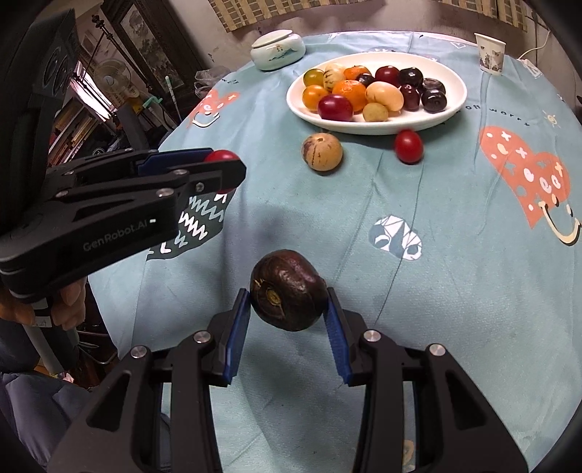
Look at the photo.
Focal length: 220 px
Question: I'd like the distance from the camera to the point at (261, 179).
Answer: That's 9.8 in.

Question: Can you tell if the point at (183, 110) is closer to the camera than the point at (289, 46)? Write 1 for yes and 0 for no.
Answer: 0

Question: What distance separates the point at (172, 291) from the camera?
Answer: It's 8.6 in away.

Question: Let me know the depth of the point at (378, 317).
Answer: 5.6 in from the camera.

Question: The point at (129, 315) vs the point at (438, 230), which is nearer the lens?
Answer: The nearer one is the point at (438, 230).

Question: How distant is the point at (438, 230) from the point at (129, 315)?
Answer: Roughly 14.0 in in a straight line.

